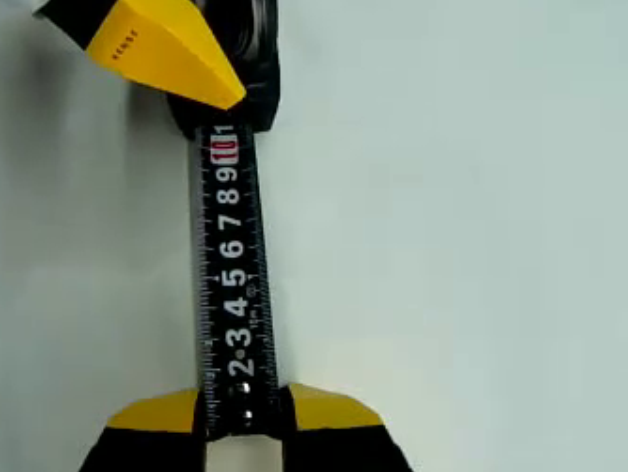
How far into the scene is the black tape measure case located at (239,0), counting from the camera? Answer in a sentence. Seen from the camera, the black tape measure case located at (239,0) lies at a depth of 4.4in.
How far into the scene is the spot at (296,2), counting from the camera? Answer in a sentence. Seen from the camera, the spot at (296,2) lies at a depth of 7.5in.
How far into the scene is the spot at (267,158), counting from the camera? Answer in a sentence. Seen from the camera, the spot at (267,158) lies at a depth of 6.2in.
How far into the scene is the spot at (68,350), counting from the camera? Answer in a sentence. Seen from the camera, the spot at (68,350) lies at a depth of 4.9in.
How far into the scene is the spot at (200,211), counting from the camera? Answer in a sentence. Seen from the camera, the spot at (200,211) lies at a depth of 5.2in.
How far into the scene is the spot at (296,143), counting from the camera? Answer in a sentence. Seen from the camera, the spot at (296,143) lies at a depth of 6.3in.
